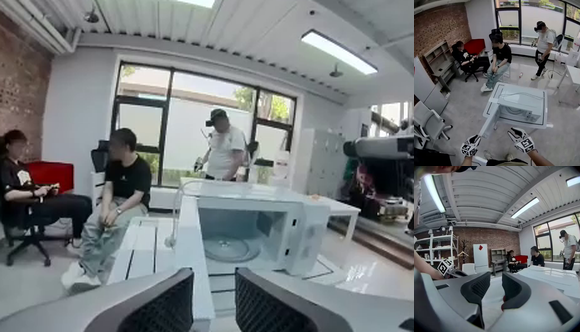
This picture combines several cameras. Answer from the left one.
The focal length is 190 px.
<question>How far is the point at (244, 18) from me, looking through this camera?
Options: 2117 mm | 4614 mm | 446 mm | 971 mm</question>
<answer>2117 mm</answer>
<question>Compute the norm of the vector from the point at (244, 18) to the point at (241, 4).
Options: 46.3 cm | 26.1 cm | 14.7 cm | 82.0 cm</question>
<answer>26.1 cm</answer>
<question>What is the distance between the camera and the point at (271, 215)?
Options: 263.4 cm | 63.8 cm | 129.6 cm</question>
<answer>63.8 cm</answer>
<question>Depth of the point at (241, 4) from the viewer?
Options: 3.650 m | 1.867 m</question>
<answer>1.867 m</answer>
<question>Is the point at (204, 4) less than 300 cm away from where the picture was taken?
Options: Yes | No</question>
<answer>Yes</answer>
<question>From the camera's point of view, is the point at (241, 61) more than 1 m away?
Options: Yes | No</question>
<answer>Yes</answer>
